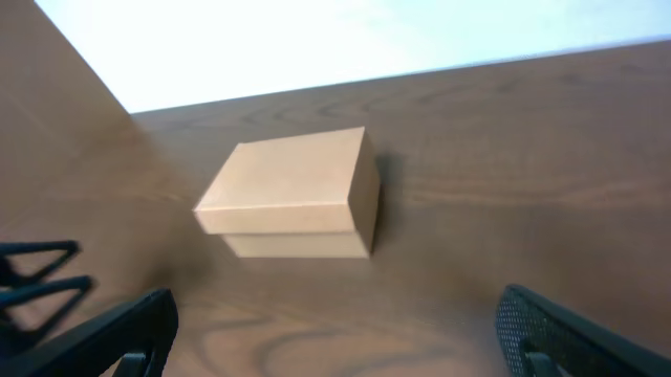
Work out how far left or right the box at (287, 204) is from the claw. Tell me briefly.
Answer: 4.9 cm to the left.
Please estimate how far the box lies ahead of the gripper tips along its pointing axis. Tell me briefly.
Answer: Approx. 25.1 cm.
